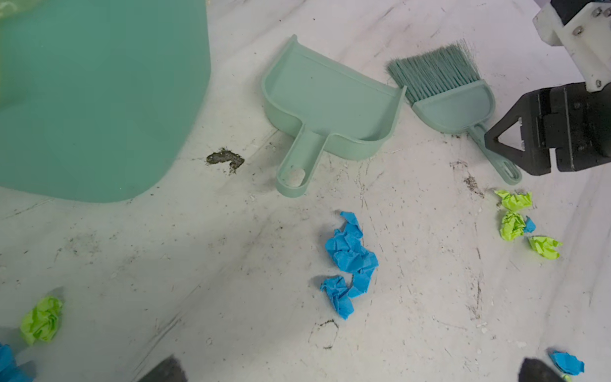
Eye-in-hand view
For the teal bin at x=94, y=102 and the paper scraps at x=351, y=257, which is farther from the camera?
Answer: paper scraps
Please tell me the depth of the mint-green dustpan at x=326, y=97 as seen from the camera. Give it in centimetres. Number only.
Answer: 37.2
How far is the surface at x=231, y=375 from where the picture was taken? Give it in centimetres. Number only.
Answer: 24.6
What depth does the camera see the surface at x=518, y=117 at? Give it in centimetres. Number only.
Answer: 27.4
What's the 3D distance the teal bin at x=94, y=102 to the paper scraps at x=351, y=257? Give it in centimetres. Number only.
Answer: 19.4
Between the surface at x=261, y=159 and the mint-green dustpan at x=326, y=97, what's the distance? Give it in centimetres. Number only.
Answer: 10.4
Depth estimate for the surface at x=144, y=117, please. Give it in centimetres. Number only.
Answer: 24.2
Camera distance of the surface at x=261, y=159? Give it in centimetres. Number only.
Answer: 32.9
